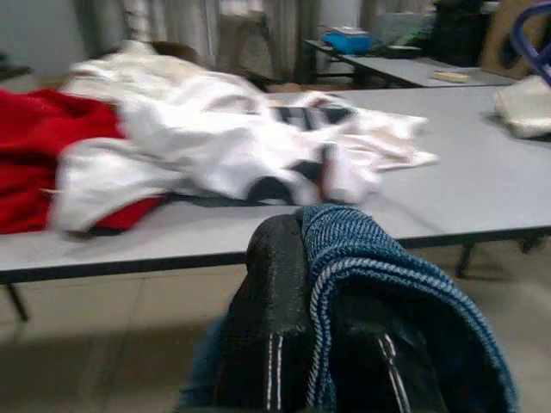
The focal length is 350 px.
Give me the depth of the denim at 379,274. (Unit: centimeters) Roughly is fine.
about 6 cm
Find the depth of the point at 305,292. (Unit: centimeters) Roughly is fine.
about 6 cm
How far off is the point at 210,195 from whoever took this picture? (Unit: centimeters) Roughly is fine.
about 39 cm
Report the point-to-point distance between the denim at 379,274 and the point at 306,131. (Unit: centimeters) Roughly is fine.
about 46 cm
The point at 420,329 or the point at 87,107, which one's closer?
the point at 420,329
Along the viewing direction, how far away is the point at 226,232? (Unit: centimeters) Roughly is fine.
about 34 cm
